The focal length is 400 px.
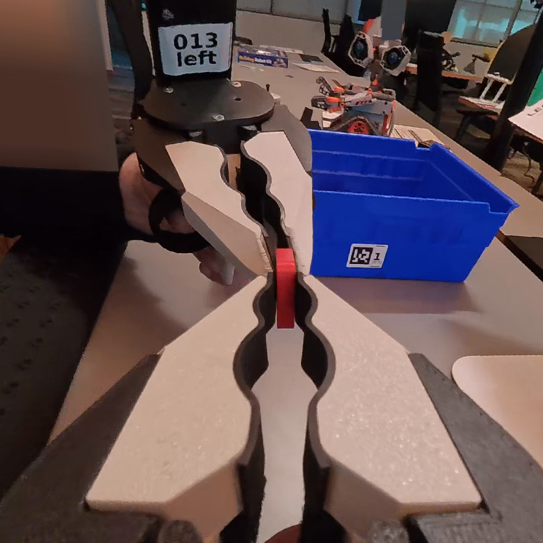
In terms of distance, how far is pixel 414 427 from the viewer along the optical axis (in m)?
0.072

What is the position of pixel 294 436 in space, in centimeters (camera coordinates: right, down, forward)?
(1.7, 11.7, 27.0)

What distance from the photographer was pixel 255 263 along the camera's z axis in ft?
0.539

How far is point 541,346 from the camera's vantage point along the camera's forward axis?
1.247 ft

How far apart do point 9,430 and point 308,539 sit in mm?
186

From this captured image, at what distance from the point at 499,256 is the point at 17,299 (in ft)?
1.812

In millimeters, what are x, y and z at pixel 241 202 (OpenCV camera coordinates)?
(-12, -28, 181)

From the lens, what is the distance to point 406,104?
3.394m

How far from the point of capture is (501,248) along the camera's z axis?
0.552 metres

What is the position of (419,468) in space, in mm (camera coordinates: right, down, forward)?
(26, 34, 64)

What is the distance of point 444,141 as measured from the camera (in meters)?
1.047

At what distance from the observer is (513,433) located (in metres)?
0.284

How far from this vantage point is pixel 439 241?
425 millimetres

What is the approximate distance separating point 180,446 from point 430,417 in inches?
1.87

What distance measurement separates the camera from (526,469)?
0.209ft
